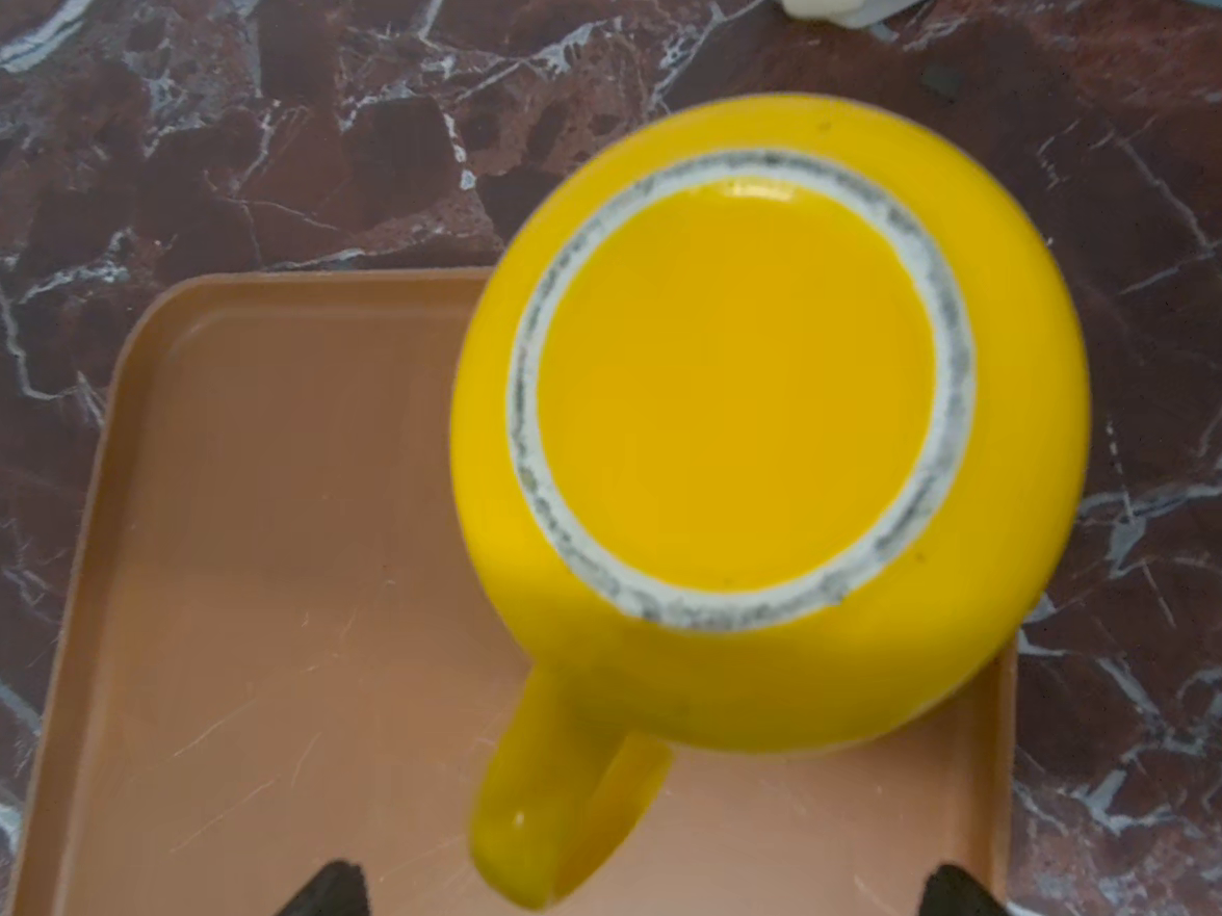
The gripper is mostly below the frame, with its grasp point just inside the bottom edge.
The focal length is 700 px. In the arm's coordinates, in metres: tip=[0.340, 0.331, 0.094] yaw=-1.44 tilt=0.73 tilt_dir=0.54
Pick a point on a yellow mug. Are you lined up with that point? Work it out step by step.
Yellow mug: pixel (737, 407)
Spot straight below the gripper: (731, 784)
Offset right in the picture ≈ 0.021 m
Offset up in the picture ≈ 0.056 m
Picture right, in the arm's axes = (cos(yaw), sin(yaw)) = (cos(-1.44), sin(-1.44)) = (0.130, -0.991)
Picture up, in the arm's axes = (-sin(yaw), cos(yaw)) = (0.991, 0.130)
Move = offset right · picture right + offset up · picture up = 0.021 · (0.130, -0.991) + 0.056 · (0.991, 0.130) = (0.058, -0.014) m
Target = tip + move = (0.340, 0.331) + (0.058, -0.014) = (0.398, 0.317) m
Length of the move = √(0.058² + (-0.014)²) = 0.060 m
Lined up (within 0.02 m)? 0.060 ≥ 0.02, so no
